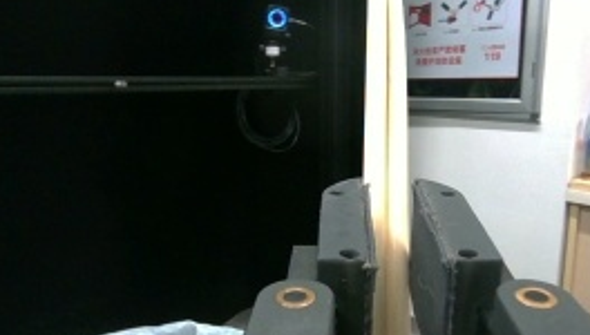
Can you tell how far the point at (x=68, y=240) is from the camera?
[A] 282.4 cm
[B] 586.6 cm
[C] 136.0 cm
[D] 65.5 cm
[C] 136.0 cm
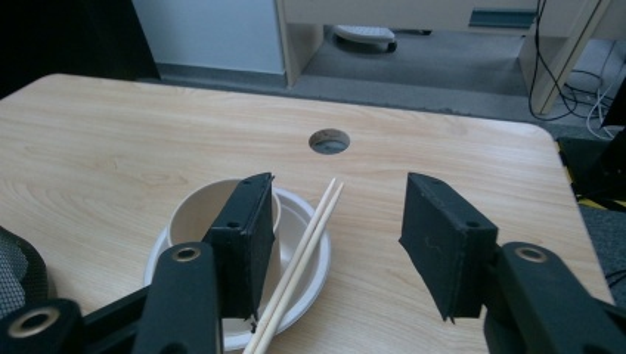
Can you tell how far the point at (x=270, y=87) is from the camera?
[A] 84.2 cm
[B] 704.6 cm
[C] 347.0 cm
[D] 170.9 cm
[D] 170.9 cm
